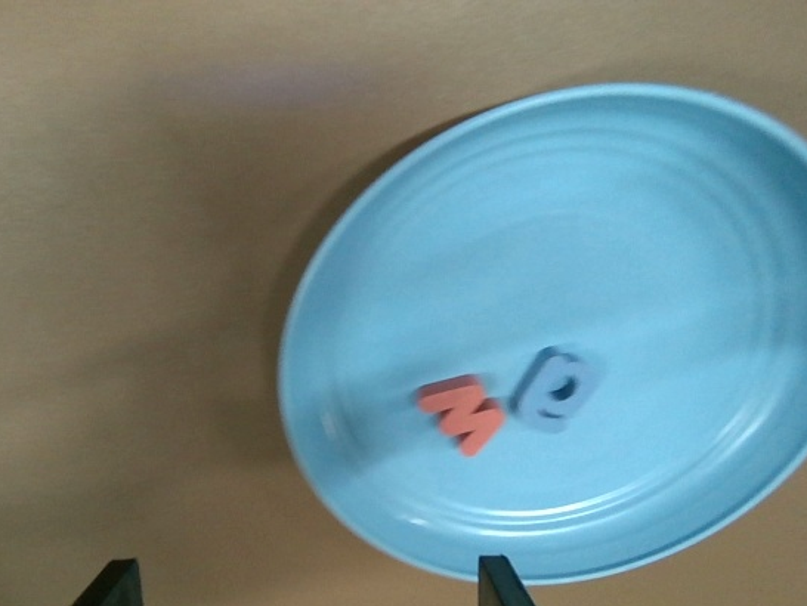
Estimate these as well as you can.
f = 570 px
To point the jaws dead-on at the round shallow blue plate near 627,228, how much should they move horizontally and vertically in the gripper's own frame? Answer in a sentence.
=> The sideways and vertical offset from the gripper's axis to the round shallow blue plate near 627,228 is 106 mm right and 99 mm up.
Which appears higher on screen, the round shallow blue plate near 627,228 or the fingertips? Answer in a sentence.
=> In the image, the round shallow blue plate near 627,228 appears higher than the fingertips.
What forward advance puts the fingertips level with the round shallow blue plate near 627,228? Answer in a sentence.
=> In the gripper's forward direction, the gap from the tips to the round shallow blue plate near 627,228 measures 40 mm.
